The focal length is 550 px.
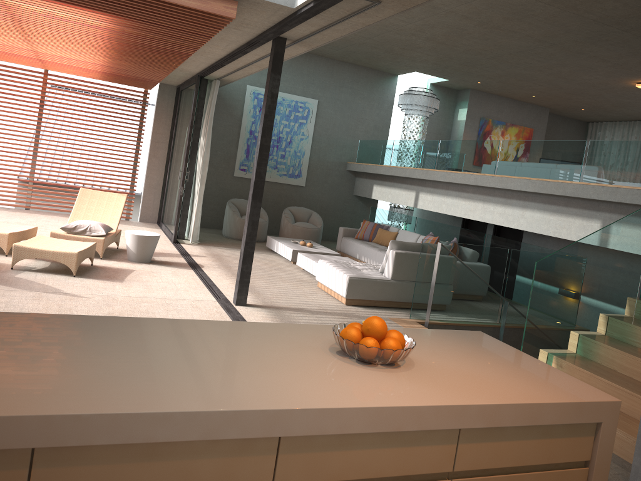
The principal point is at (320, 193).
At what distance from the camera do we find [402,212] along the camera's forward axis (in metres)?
13.9

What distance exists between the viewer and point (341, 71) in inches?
519

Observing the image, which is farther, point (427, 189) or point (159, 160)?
point (159, 160)

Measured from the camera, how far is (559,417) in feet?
6.26

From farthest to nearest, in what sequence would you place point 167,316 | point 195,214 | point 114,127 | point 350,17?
point 114,127 → point 195,214 → point 167,316 → point 350,17

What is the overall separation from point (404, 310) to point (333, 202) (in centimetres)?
648

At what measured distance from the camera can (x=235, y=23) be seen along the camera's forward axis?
5.68 m

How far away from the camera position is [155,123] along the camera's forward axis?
1167cm

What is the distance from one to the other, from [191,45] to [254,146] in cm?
628

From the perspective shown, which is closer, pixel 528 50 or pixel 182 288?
pixel 182 288

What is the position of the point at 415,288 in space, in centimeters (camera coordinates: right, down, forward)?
(114, 114, 668)

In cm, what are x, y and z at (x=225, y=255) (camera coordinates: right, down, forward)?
(-156, 102, 909)

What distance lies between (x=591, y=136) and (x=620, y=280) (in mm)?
12482

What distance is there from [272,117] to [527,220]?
14.4 ft

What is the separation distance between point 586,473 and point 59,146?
11.1m

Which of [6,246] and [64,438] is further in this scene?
[6,246]

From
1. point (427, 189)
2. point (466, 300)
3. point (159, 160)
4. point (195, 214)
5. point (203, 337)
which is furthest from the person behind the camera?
point (159, 160)

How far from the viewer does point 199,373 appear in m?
1.66

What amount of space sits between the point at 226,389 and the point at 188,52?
5.73 metres

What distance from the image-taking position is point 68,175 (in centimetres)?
1408

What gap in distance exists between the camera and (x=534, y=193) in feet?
26.6

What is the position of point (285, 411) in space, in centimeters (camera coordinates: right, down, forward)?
(-9, 59, 151)

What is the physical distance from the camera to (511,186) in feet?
26.8
